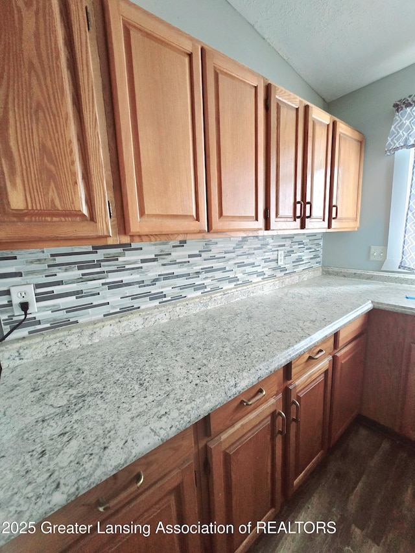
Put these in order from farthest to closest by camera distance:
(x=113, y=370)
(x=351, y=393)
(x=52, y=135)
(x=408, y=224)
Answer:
(x=408, y=224) > (x=351, y=393) > (x=113, y=370) > (x=52, y=135)

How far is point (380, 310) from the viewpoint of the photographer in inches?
54.7

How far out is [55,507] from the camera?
1.29 ft

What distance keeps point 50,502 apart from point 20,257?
72 centimetres

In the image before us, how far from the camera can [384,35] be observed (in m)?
1.33

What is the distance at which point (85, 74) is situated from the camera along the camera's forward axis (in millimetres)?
635

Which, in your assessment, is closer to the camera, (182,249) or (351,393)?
(182,249)

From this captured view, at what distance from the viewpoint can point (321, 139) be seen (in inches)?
56.1

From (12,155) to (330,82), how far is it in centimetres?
217

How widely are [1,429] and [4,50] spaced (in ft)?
2.95

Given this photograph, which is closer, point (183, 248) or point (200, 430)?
point (200, 430)

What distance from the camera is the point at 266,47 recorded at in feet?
4.66

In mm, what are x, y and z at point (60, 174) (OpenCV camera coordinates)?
(-401, -278, 622)

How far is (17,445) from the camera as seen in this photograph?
0.50 m

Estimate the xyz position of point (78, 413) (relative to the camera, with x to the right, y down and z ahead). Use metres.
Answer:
(-0.33, 0.35, 0.58)

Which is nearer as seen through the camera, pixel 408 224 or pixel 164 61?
pixel 164 61

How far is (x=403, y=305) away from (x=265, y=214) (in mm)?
956

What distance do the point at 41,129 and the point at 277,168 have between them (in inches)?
39.9

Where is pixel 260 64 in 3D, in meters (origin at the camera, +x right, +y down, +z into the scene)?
(0.33, -1.31, 1.41)

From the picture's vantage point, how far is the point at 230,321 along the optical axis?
113 cm

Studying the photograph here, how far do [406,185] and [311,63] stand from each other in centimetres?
109

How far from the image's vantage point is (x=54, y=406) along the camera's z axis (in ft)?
2.02

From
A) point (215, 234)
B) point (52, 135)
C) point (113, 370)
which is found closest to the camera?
point (52, 135)
